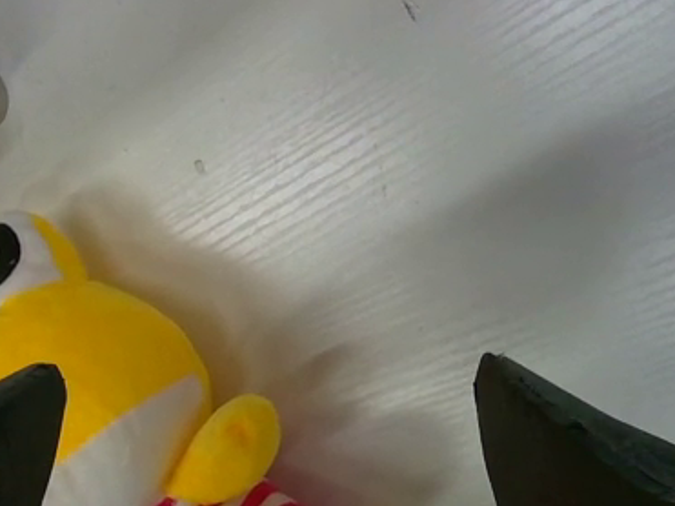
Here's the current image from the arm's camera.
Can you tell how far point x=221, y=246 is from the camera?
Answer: 0.269 m
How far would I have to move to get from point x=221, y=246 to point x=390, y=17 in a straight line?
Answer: 0.101 m
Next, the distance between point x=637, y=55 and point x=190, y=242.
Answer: 0.163 m
